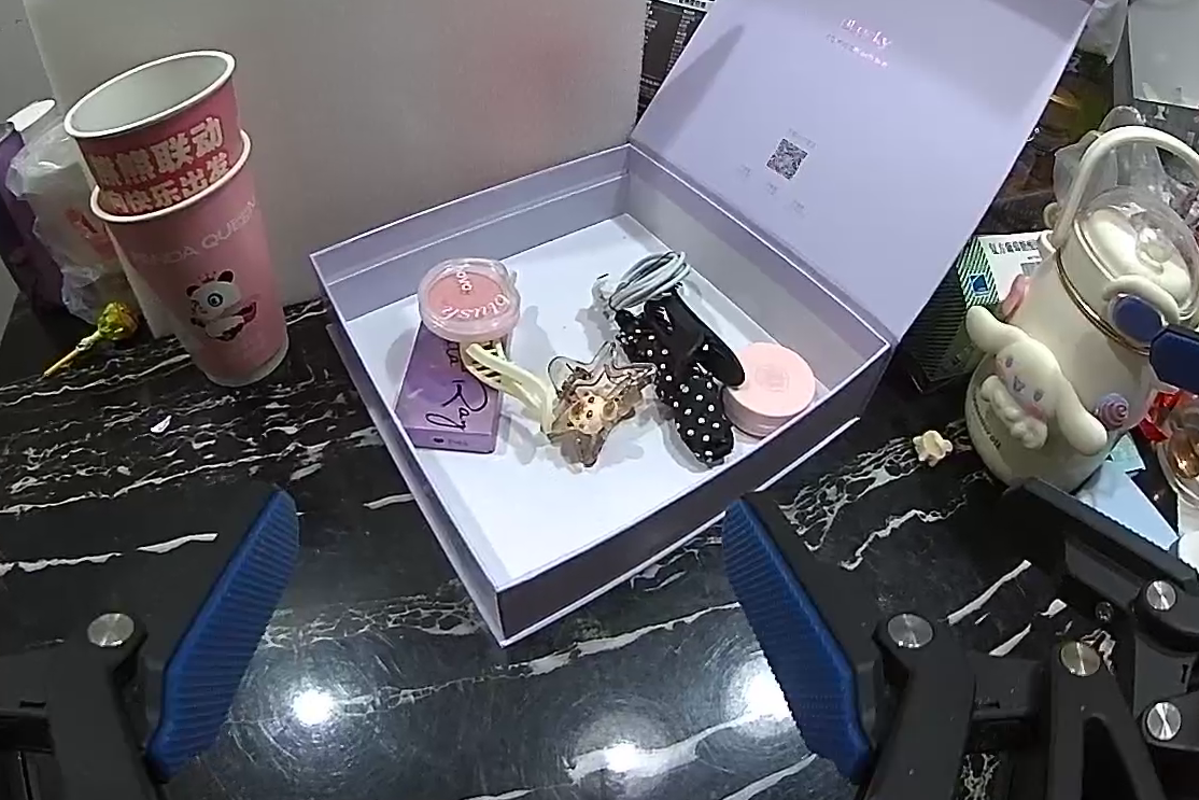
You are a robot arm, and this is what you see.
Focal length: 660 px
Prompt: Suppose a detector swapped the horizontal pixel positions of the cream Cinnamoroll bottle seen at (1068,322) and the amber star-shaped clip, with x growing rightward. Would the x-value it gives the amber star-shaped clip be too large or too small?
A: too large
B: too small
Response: A

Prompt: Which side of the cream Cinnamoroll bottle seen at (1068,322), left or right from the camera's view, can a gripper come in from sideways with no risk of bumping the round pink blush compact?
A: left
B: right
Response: B

